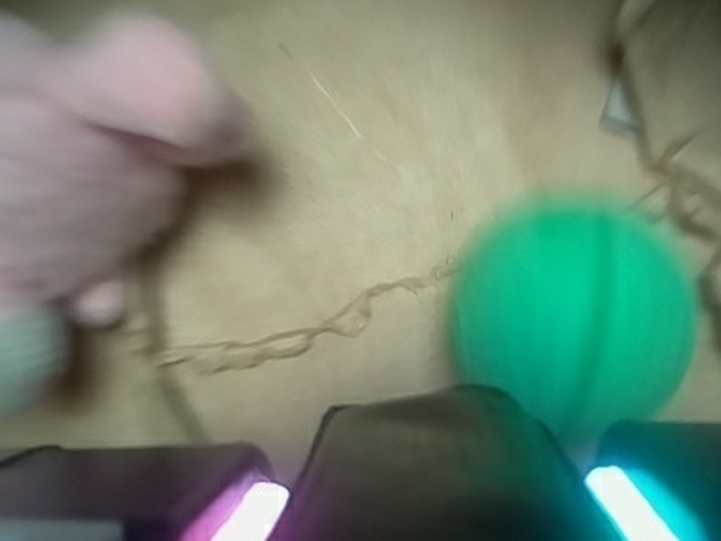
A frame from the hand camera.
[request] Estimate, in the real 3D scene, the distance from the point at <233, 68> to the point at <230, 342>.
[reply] ~5.8 cm
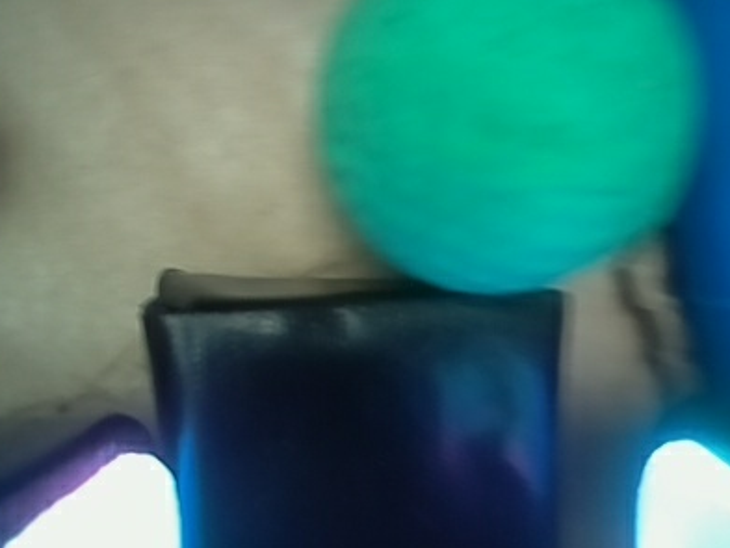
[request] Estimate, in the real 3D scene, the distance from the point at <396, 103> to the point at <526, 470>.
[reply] ~4.4 cm
